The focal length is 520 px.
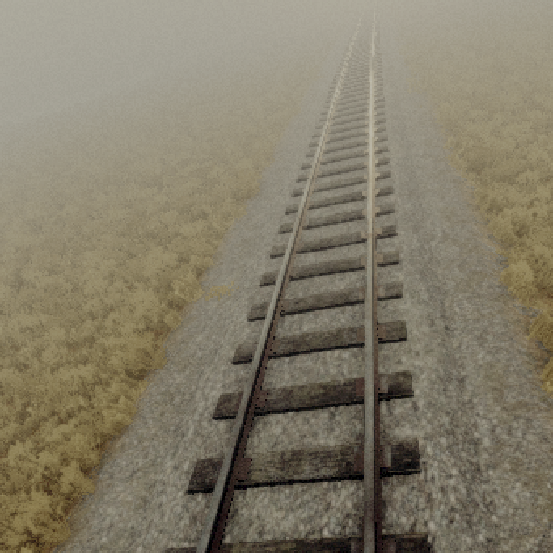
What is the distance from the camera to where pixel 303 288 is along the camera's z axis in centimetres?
882

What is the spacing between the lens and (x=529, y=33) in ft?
80.4

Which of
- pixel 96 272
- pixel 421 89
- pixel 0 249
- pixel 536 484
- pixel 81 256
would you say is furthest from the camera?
pixel 421 89

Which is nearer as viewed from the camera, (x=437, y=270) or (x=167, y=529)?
(x=167, y=529)

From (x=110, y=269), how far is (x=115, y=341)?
13.0 ft

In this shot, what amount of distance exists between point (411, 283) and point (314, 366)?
222cm

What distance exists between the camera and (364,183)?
1246 centimetres

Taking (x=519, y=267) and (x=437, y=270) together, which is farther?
(x=437, y=270)

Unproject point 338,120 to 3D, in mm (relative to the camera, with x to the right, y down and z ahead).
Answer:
(2291, -5586, 18589)

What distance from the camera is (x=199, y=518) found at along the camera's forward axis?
5.29 metres

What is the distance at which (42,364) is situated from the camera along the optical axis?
9.90 meters

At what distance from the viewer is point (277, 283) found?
8.72 m

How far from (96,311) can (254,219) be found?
13.8ft

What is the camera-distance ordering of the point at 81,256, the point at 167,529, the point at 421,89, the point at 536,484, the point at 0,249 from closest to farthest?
the point at 536,484 → the point at 167,529 → the point at 81,256 → the point at 0,249 → the point at 421,89

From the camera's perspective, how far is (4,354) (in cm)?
1013

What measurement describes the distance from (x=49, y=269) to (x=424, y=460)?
1223 cm

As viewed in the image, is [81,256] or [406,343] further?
[81,256]

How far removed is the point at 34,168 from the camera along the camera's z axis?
27.5 meters

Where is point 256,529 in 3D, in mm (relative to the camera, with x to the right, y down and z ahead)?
(-181, 2449, 4967)

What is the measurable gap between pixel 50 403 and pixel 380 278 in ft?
18.9

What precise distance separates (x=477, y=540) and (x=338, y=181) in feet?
32.0

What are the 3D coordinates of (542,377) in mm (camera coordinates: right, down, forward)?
(3149, 1192, 5842)
